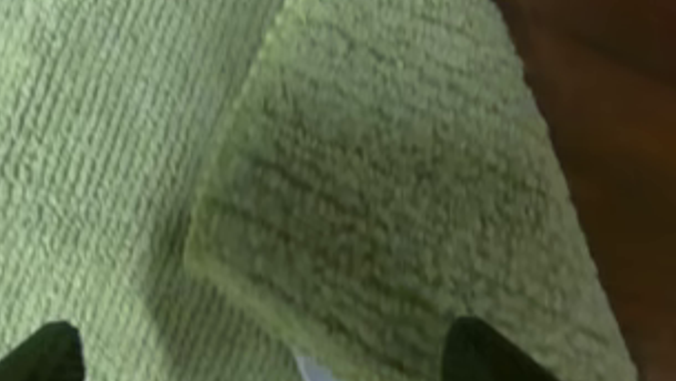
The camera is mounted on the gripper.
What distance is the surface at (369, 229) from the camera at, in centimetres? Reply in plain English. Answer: In this image, the depth of the surface at (369, 229) is roughly 11.8 centimetres.
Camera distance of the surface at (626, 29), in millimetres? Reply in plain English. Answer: The camera is separated from the surface at (626, 29) by 129 millimetres.
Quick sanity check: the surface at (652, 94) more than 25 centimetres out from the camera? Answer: nope
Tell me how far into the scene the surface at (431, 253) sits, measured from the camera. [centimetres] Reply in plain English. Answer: The surface at (431, 253) is at a depth of 12.0 centimetres.
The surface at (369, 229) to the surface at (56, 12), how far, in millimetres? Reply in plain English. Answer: Measured point to point, the surface at (369, 229) and the surface at (56, 12) are 63 millimetres apart.
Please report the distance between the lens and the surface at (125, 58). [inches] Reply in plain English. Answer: The distance from the camera to the surface at (125, 58) is 4.6 inches.
